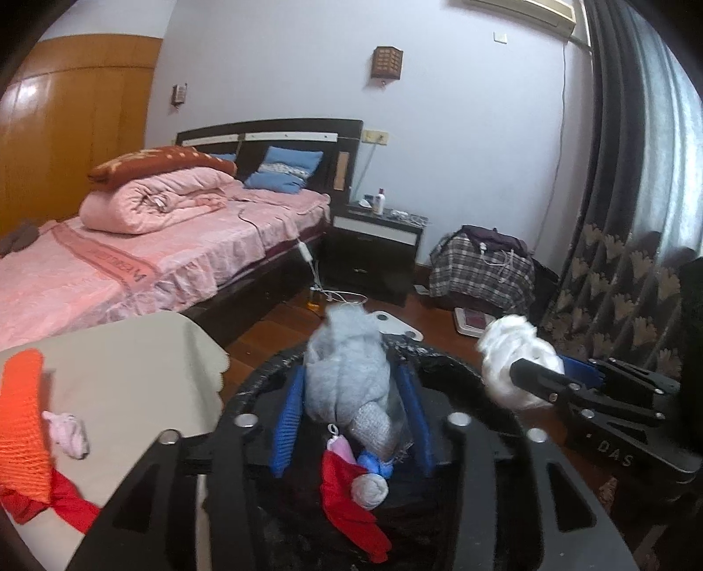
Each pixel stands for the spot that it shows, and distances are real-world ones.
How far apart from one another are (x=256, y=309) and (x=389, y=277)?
28.43 inches

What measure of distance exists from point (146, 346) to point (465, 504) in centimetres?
40.0

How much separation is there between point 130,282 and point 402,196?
152.3cm

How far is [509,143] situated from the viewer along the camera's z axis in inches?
48.51

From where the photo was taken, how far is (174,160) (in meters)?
0.84

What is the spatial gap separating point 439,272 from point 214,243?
112.6cm

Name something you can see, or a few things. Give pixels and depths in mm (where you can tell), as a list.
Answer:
- black-lined trash bin (264, 382): 260 mm
- grey knotted cloth (347, 369): 104 mm
- curtain (637, 176)
- red cloth (56, 503)
- small pink cloth (66, 433)
- orange knitted cloth (20, 422)

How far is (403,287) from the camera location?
1.46 meters

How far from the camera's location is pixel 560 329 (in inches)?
44.87

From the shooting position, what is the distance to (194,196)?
104.0cm

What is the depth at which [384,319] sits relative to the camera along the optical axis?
4.411ft

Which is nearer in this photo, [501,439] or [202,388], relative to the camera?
[501,439]

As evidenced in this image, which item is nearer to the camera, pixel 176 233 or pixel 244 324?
pixel 176 233

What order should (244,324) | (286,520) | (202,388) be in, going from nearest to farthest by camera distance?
(286,520) → (202,388) → (244,324)

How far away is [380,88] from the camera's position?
1330 mm

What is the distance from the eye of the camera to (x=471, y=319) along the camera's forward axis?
1379 millimetres

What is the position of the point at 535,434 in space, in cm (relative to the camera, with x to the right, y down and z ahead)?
(5.7, 4.2, 6.1)

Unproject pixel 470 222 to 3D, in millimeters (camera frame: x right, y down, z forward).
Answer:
(747, -487, 1526)
